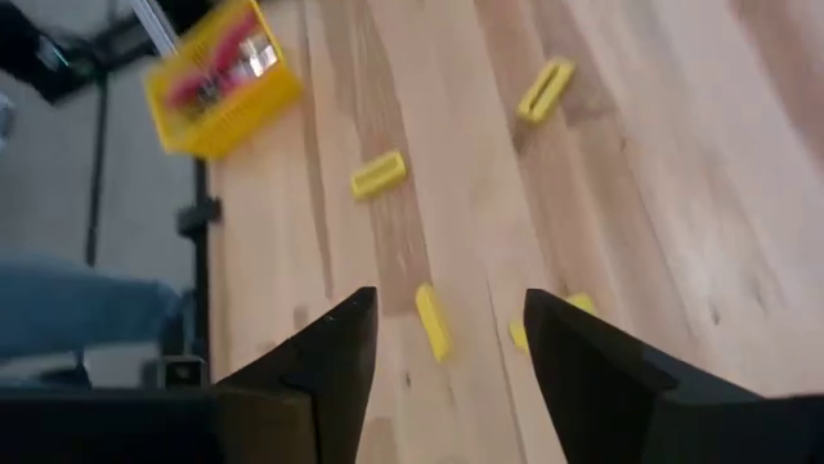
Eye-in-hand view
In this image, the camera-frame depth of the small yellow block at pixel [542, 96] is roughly 33.3 cm.
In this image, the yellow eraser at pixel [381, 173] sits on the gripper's left.
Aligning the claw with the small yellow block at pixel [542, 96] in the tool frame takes 9.3 cm to the right and 4.2 cm up.
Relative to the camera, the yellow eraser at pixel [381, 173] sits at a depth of 36.9 cm.
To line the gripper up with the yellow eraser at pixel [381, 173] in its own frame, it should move 3.8 cm to the left and 2.4 cm down.
